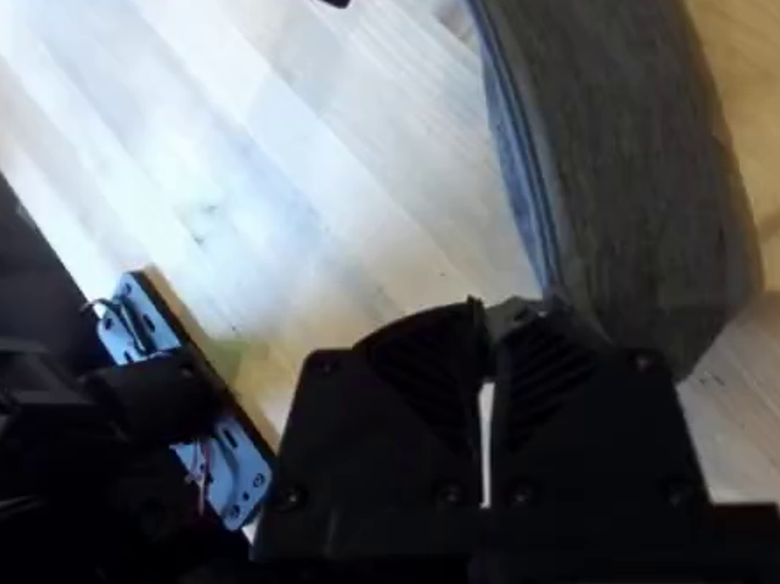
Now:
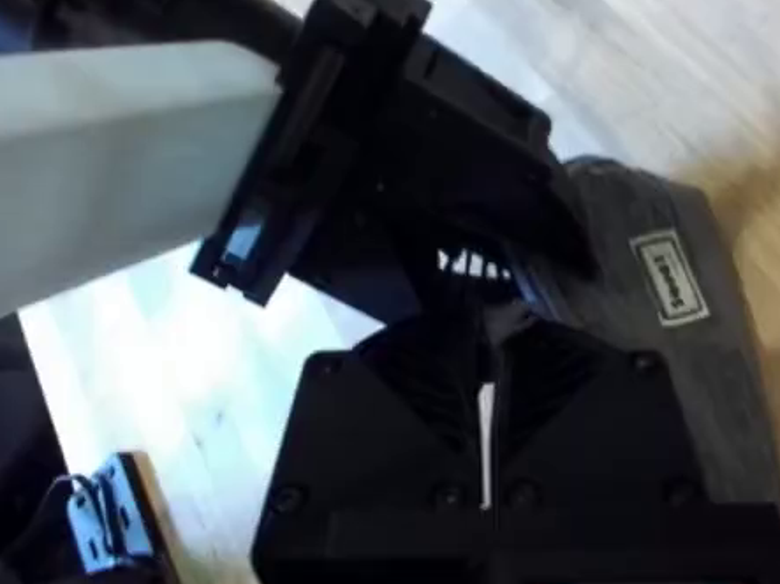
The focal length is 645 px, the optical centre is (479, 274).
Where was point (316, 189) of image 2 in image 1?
out of view
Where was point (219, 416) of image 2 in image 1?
[211, 207]
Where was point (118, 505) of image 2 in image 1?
[141, 315]
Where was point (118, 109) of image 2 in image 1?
out of view
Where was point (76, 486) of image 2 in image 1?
[100, 310]
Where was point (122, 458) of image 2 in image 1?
[135, 275]
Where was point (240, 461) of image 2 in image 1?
[238, 243]
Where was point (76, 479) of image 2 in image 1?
[98, 303]
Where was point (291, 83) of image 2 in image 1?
out of view
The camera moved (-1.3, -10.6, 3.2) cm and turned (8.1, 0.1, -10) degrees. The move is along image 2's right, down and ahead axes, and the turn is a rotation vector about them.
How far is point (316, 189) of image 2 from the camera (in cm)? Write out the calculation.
Match in image 1: out of view, so can't triangulate
Depth ~ 18.1 cm
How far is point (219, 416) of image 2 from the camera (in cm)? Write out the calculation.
Match in image 1: (211, 207)
Lens distortion: small
Corrected for the turn = (211, 207) rotated by (-8.1, -0.1, 10) degrees = (220, 253)
Shift in y = 253 - 416 = -163 px
Pixels from centre = 253 - 274 = -21 px
Depth = (focal length * move down - pixels from centre * move ahead) / shift = (645 * (-10.6) - (-21) * 3.2) / (-163) = (-6837 - (-67.2)) / (-163) = -6769.8 / (-163) = 41.5 cm
